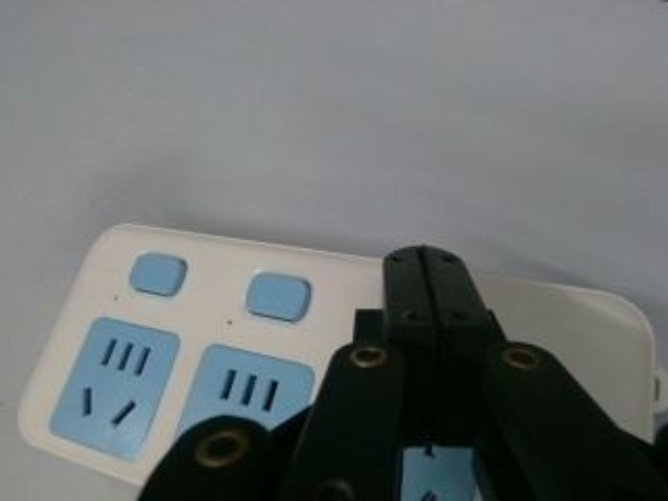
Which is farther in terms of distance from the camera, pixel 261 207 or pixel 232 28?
pixel 232 28

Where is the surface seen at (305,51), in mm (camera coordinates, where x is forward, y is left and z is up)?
(196, 12, 86)

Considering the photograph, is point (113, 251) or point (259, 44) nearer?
point (113, 251)

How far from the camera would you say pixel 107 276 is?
14.9cm

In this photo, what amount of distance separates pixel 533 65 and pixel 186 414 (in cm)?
15.9

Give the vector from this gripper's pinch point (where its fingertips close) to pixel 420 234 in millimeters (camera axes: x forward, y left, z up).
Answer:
(38, -10, 12)

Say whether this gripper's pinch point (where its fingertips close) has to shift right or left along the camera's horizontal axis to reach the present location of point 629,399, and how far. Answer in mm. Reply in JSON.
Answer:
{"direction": "right", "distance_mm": 43}

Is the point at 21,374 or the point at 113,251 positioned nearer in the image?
the point at 113,251

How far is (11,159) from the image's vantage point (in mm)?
238

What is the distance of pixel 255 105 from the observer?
0.195 metres

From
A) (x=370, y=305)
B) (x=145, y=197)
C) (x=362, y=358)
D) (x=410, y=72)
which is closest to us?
(x=362, y=358)

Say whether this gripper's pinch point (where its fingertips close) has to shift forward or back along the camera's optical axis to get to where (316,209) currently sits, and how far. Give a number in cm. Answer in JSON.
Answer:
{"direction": "forward", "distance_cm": 5.5}

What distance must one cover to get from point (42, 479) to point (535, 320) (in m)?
0.171

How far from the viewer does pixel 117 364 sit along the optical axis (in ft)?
0.444

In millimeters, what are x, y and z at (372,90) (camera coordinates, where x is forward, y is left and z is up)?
(177, -15, 62)

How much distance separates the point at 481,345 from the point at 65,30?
0.294m

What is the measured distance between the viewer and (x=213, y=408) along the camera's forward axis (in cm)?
12.0

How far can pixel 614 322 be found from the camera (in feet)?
0.314

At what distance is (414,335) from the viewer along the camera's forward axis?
7.3cm

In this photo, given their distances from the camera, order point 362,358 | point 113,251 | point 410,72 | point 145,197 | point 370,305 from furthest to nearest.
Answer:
point 145,197 > point 410,72 > point 113,251 > point 370,305 > point 362,358

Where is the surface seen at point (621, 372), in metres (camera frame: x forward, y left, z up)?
(0.092, -0.061, -0.026)

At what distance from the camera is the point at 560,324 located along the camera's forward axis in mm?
99

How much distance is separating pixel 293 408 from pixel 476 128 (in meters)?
0.110

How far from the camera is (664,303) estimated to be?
11.7cm

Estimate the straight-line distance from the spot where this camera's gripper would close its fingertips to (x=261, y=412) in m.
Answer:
0.050

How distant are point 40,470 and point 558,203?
7.73 inches

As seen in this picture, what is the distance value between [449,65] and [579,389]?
141 millimetres
